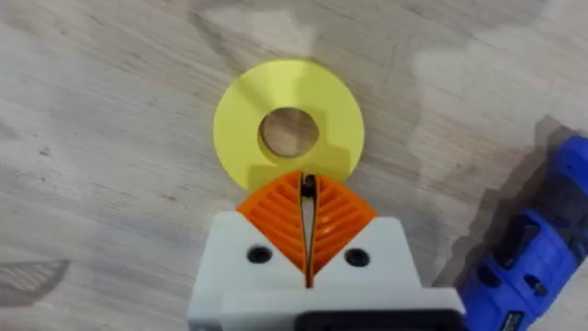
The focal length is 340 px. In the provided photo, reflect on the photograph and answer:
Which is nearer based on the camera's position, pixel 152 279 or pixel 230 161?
pixel 230 161

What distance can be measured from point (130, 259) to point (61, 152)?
92 millimetres

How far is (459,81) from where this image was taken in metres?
0.200

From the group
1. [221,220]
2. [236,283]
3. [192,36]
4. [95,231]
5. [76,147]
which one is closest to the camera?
[236,283]

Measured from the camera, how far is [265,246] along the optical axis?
14.5 centimetres

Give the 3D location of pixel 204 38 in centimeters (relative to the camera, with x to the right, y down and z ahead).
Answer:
(-5.3, -7.0, 19.2)

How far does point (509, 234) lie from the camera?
214 mm

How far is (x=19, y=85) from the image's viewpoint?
8.02 inches

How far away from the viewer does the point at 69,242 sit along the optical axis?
0.817 feet

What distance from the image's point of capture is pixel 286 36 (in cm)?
19.1

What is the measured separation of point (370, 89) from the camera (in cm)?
20.2

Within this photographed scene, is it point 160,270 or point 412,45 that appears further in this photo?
point 160,270

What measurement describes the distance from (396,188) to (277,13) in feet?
0.442

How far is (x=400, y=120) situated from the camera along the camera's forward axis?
0.688 ft

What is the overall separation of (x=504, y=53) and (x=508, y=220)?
0.116 meters

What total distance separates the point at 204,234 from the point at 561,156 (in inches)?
9.24

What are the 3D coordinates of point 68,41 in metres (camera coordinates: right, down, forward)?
(-0.132, -0.069, 0.193)

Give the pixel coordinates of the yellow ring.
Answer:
(288, 129)
